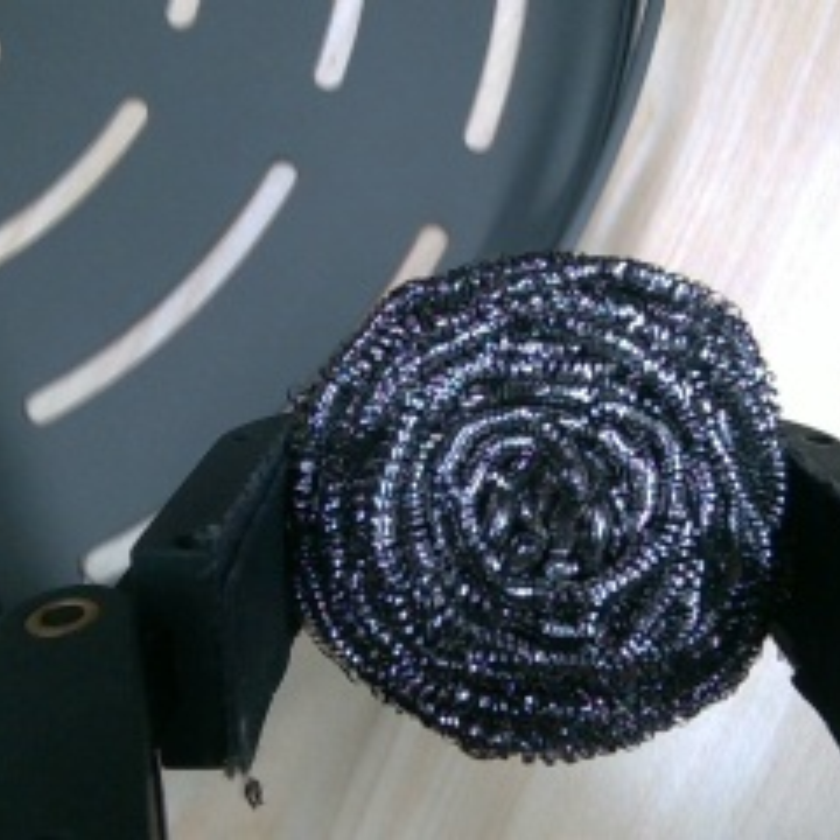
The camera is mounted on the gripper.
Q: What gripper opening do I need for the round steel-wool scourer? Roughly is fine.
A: Width-wise, the round steel-wool scourer comes in at 2 inches.
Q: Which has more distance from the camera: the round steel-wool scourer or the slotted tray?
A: In terms of distance to the camera, between the slotted tray and the round steel-wool scourer the larger belongs to the slotted tray.
